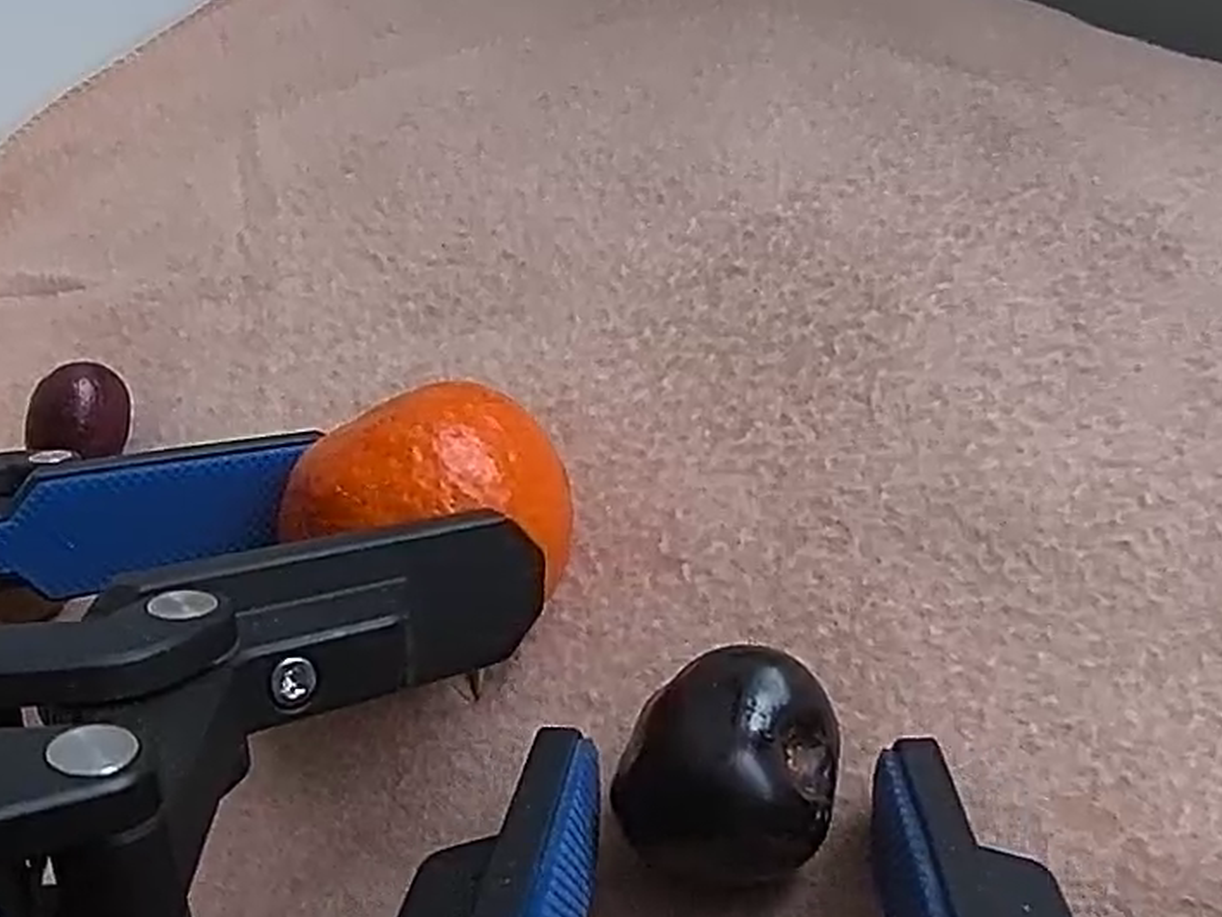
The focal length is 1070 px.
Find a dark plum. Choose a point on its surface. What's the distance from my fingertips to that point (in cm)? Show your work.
Where the fingertips would meet: pixel (731, 790), depth ≈ 12.9 cm
Dark plum: pixel (727, 786), depth ≈ 10.8 cm
Forward = object depth - fingertip depth = 10.8 - 12.9 = -2.1 cm
Right of the fingertips ≈ -0.1 cm
Down from the fingertips ≈ -0.6 cm
Total distance = √(forward² + right² + down²) = √((-2.1)² + (-0.1)² + (-0.6)²) = 2.2 cm
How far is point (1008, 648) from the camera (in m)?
0.13
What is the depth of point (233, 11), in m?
0.28
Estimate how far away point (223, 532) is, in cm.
14.2
